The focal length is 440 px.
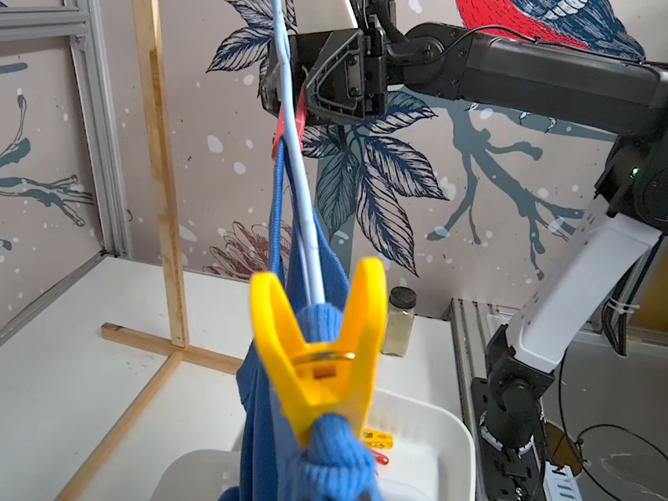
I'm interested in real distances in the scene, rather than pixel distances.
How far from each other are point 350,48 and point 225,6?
0.485 metres

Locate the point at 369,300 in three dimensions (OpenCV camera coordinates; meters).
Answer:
(0.007, 0.010, 0.090)

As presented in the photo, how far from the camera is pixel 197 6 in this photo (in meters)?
0.733

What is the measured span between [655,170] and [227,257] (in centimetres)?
75.8

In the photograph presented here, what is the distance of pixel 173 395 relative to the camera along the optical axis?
2.017 feet

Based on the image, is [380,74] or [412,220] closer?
[380,74]

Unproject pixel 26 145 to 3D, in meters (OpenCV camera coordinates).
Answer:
(-0.520, -0.165, 0.738)

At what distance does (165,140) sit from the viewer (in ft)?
1.686

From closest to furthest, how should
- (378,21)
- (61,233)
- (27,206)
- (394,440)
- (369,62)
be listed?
1. (369,62)
2. (378,21)
3. (394,440)
4. (27,206)
5. (61,233)

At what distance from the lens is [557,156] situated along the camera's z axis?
75.4 centimetres

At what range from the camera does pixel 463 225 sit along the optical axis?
833 millimetres

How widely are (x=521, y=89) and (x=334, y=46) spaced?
0.187m

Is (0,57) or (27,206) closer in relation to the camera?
(0,57)

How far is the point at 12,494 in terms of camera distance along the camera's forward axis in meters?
0.476

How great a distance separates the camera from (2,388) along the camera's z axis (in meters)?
0.594

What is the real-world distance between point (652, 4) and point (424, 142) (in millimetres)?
359

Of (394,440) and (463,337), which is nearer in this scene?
(394,440)

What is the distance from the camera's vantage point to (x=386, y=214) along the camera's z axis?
847mm

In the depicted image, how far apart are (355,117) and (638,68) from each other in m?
0.252

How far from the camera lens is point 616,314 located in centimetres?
80.6

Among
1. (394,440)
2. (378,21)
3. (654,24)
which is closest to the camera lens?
(378,21)

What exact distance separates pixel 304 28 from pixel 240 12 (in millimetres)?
424

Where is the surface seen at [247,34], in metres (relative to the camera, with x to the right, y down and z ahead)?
(-0.144, -0.336, 0.741)
